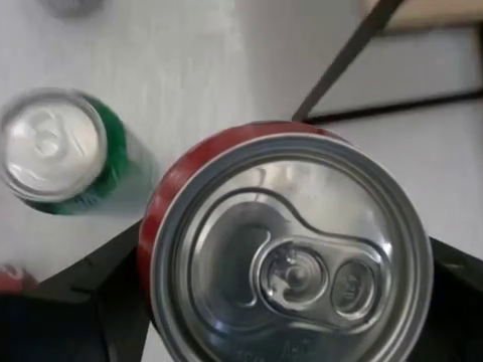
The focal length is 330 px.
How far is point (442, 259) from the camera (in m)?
0.072
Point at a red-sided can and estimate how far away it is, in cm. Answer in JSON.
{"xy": [4, 278], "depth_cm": 21.7}
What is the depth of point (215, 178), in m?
0.069
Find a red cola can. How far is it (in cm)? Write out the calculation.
Location: (286, 254)
Endpoints: (140, 241), (428, 241)
Size in pixels = 428 − 140 = 288 px
True size ≈ 6.3 cm
Distance from the camera = focal length × true size / size in pixels = 330 × 6.3 / 288 = 7.2 cm
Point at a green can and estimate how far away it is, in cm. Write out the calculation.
Location: (72, 162)
Endpoints: (73, 91), (73, 213)
Size in pixels = 213 − 91 = 122 px
True size ≈ 6.1 cm
Distance from the camera = focal length × true size / size in pixels = 330 × 6.1 / 122 = 16.5 cm
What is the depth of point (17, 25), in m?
0.287
